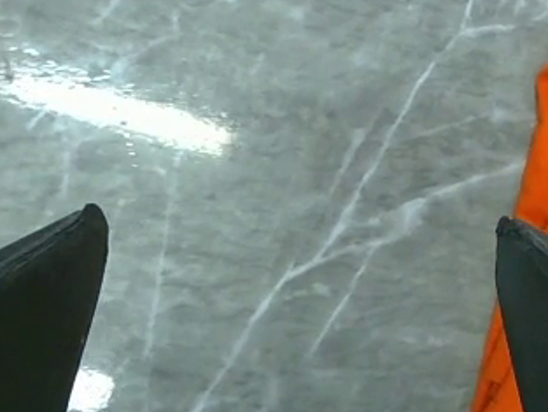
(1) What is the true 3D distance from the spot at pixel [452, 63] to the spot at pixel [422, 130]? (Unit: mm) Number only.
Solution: 37
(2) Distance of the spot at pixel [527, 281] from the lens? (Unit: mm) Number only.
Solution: 124
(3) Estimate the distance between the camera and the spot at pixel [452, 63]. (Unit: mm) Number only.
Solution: 329
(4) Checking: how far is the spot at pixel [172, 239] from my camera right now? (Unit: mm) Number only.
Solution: 314
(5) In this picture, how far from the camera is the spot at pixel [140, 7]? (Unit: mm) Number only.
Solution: 315
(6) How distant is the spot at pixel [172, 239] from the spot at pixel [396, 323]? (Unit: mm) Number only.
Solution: 111
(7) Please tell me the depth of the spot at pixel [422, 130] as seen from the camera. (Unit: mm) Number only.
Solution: 327
